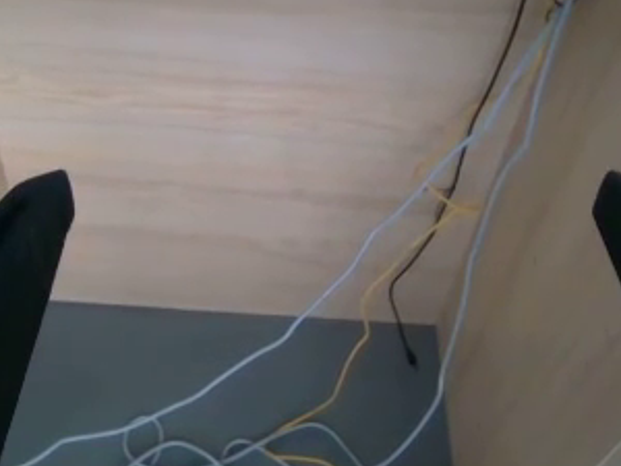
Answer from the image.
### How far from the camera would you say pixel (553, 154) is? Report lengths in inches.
approx. 32.3 inches

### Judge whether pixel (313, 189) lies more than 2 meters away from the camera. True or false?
false

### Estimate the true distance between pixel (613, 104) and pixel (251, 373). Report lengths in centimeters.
approx. 73.9 centimeters

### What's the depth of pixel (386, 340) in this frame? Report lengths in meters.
approx. 1.245 meters

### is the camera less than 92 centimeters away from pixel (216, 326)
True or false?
false

